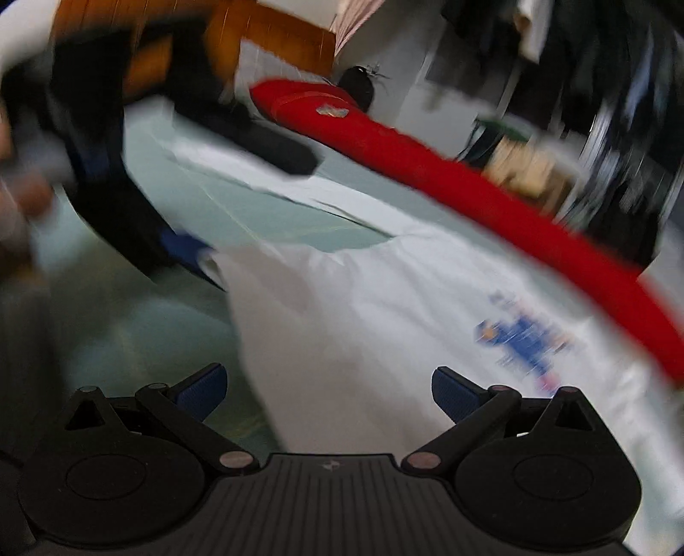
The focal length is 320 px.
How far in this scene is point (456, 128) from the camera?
2.184 meters

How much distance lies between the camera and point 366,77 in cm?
169.0

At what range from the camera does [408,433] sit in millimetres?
165

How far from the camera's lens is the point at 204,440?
0.062 meters

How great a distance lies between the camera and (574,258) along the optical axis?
603 mm

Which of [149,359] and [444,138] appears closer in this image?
[149,359]

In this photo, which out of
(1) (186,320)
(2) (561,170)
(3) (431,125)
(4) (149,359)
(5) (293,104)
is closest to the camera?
(4) (149,359)

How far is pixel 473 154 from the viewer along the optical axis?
1.694m

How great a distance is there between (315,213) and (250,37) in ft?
4.141

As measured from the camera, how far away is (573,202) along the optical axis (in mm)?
1506

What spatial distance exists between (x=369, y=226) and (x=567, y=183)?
1.758 metres

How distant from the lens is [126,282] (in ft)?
0.634

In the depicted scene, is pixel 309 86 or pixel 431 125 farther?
pixel 431 125

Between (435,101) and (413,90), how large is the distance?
237mm

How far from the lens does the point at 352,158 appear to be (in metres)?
0.887

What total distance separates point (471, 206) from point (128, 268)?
29.28 inches

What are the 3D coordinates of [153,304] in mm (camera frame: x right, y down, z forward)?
(-120, 7, 189)

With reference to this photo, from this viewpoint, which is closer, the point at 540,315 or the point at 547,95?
the point at 540,315

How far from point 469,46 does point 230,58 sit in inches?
82.89

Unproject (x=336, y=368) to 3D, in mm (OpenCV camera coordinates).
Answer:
(3, 46, 195)

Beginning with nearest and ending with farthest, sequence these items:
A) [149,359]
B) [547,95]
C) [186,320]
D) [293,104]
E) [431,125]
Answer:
[149,359] → [186,320] → [293,104] → [547,95] → [431,125]

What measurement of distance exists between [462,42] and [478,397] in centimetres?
303.4

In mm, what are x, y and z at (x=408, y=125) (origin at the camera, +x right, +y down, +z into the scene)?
(661, -1460, 2432)
